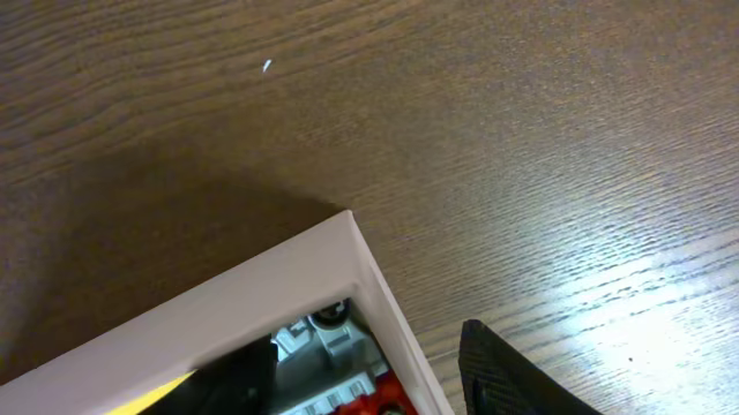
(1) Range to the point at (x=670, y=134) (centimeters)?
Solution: 17.8 cm
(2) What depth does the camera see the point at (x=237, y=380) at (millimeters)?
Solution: 70 mm
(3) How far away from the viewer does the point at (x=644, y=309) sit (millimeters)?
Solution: 187 mm
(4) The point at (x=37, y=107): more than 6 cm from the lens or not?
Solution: Yes
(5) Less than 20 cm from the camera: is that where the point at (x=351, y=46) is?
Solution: Yes
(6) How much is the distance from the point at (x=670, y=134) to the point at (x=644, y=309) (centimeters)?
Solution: 8.7 cm
